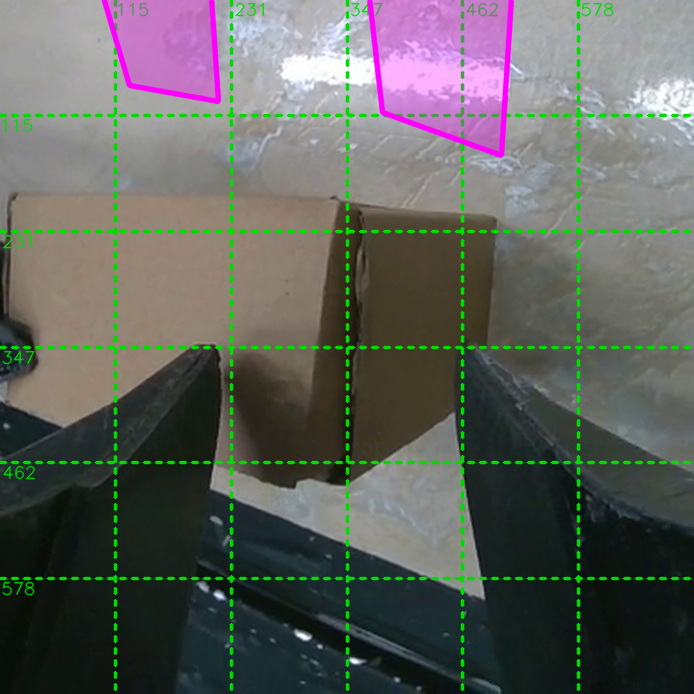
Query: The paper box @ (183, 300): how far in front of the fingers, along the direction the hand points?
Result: Approximately 1.9cm
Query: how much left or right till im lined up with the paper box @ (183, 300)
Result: 3.5cm left
